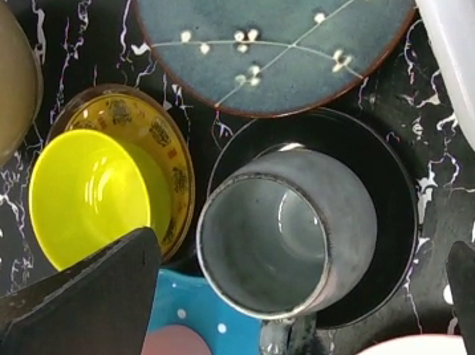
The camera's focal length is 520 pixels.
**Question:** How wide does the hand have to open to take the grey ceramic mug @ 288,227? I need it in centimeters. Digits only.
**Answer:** 9.1

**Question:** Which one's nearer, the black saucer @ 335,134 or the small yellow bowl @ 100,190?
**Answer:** black saucer

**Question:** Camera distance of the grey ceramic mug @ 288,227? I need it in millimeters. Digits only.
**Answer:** 362

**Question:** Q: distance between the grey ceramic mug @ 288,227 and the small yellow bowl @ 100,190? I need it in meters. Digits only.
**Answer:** 0.161

